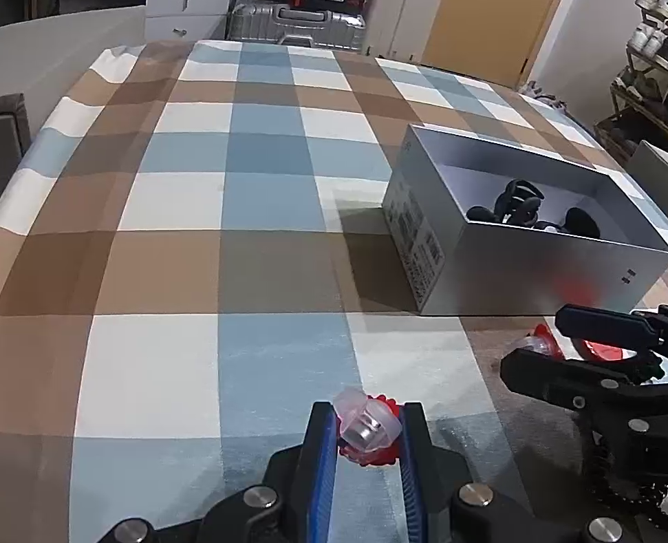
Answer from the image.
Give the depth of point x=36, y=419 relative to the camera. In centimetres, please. 13.8 cm.
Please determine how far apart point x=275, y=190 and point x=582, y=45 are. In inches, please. 95.9 in.
